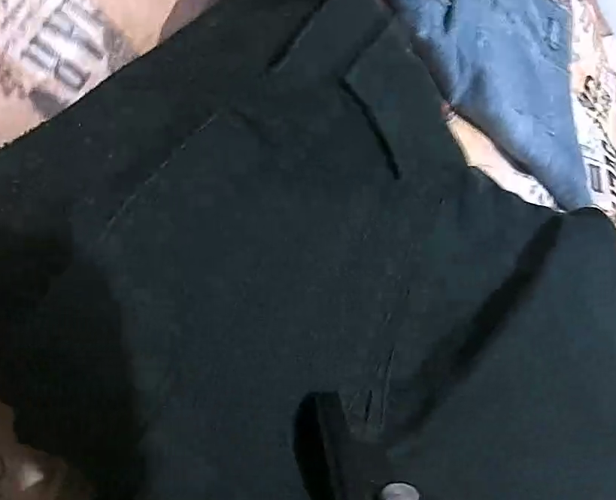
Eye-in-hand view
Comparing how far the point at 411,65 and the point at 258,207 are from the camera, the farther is the point at 411,65.
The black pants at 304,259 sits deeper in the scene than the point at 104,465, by 2 in.
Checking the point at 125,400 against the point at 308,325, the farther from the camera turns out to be the point at 308,325.
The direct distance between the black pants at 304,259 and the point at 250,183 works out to 1 in.
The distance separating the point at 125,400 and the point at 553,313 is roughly 7 in.
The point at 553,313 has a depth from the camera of 7 in.
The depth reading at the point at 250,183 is 4 in.
